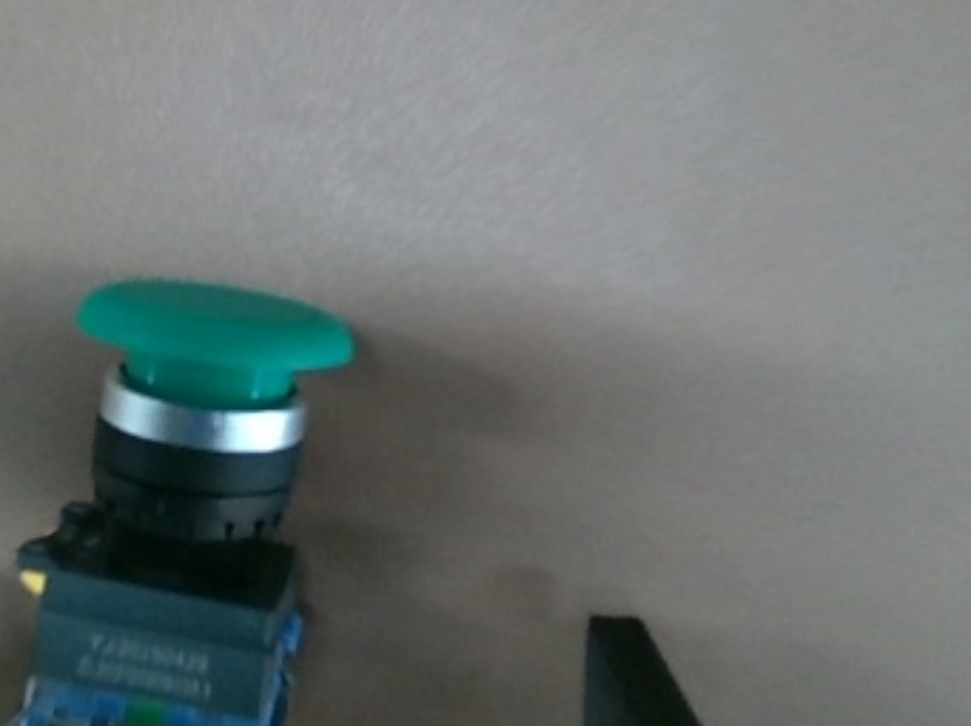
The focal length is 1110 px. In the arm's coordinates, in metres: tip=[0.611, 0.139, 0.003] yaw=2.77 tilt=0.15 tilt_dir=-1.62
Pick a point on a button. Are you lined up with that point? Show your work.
Button: at (175, 522)
Spot straight below the gripper: (273, 644)
Offset right in the picture ≈ -0.011 m
Offset up in the picture ≈ 0.022 m
Picture right, in the arm's axes = (cos(yaw), sin(yaw)) = (cos(2.77), sin(2.77)) = (-0.932, 0.363)
Picture up, in the arm's axes = (-sin(yaw), cos(yaw)) = (-0.363, -0.932)
Move = offset right × picture right + offset up × picture up = -0.011 × (-0.932, 0.363) + 0.022 × (-0.363, -0.932) = (0.002, -0.024) m
New position = tip + move = (0.611, 0.139) + (0.002, -0.024) = (0.613, 0.115) m
Distance to move = √(0.002² + (-0.024)²) = 0.024 m
Lined up (within 0.02 m)? 0.024 ≥ 0.02, so no
